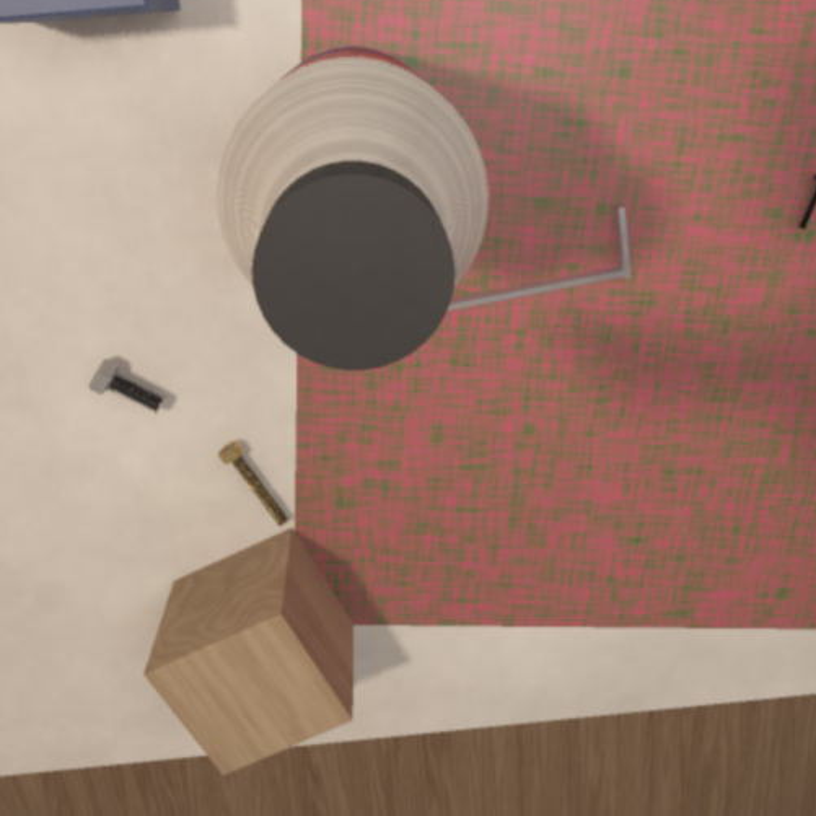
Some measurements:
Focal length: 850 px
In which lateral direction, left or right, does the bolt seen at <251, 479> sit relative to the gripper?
left
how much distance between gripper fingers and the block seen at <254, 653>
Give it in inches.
9.6 inches
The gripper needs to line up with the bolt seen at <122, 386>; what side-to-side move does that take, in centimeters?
left 11.3 centimeters
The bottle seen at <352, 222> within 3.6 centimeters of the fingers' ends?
no
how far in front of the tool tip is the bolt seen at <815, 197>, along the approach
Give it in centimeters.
23.9 centimeters
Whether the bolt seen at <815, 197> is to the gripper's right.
yes
